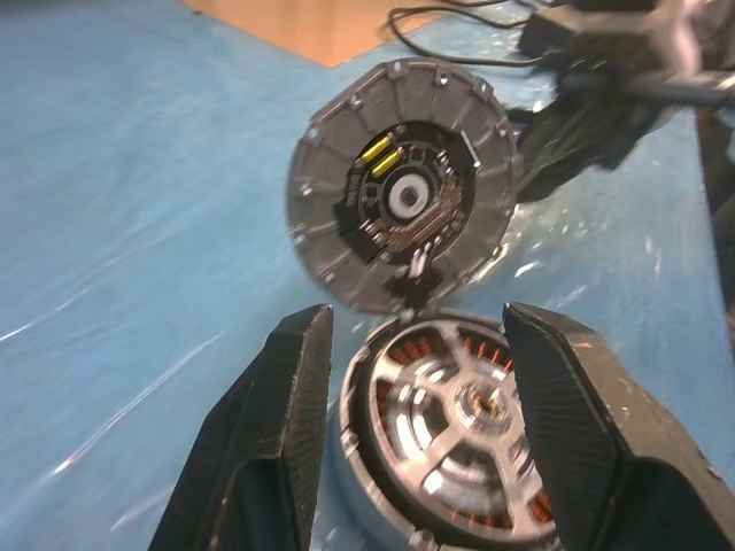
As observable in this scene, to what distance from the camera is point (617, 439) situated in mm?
61

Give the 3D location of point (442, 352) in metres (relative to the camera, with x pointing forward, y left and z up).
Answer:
(0.166, -0.027, -0.025)

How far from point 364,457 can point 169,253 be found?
0.467ft

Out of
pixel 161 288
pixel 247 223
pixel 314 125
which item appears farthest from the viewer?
pixel 247 223

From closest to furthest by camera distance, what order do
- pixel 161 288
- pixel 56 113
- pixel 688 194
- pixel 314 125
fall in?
pixel 314 125 < pixel 161 288 < pixel 56 113 < pixel 688 194

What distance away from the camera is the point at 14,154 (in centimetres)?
24.9

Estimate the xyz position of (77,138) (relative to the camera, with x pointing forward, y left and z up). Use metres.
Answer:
(0.269, 0.176, 0.089)

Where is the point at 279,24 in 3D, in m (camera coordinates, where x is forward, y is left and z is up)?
(0.474, 0.095, 0.277)

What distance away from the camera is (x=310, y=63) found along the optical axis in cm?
42.0

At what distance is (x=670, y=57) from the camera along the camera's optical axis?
17.7 cm

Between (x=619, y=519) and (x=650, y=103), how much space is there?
0.18 meters

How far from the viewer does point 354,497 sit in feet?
0.48

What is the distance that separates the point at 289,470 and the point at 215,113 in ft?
1.03

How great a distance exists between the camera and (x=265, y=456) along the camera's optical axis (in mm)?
61

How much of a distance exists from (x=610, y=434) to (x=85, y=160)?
0.953 ft

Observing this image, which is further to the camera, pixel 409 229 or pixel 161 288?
pixel 161 288

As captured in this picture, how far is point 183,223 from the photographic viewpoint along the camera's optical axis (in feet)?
0.78

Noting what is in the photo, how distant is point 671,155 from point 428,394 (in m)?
0.47

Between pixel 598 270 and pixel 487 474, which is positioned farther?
pixel 598 270

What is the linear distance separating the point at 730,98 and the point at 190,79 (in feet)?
1.13

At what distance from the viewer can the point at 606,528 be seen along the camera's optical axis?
65 mm

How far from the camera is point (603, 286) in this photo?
28.2 cm

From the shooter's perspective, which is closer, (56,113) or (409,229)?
(409,229)
